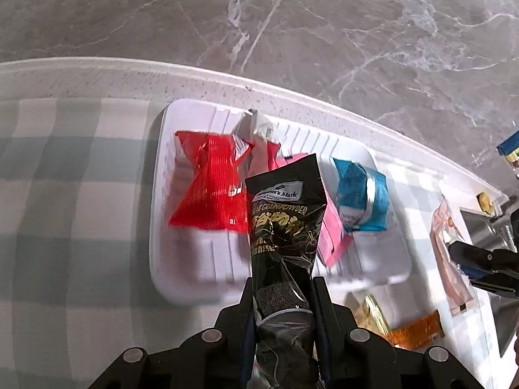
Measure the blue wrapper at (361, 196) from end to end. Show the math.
Real size ≈ 7.6 cm
Endpoints: (360, 164), (364, 230)
Size in the image = √((364 − 360)² + (230 − 164)²) = 66 px
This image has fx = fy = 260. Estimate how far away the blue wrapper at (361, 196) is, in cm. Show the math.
Depth = focal length × real size ÷ size in the image = 260 × 7.6 ÷ 66 = 29.9 cm
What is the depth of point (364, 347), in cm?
6.9
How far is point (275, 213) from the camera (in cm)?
10.9
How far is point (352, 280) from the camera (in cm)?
24.0
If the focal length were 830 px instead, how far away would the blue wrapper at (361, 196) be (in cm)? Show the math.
Depth = focal length × real size ÷ size in the image = 830 × 7.6 ÷ 66 = 95.6 cm
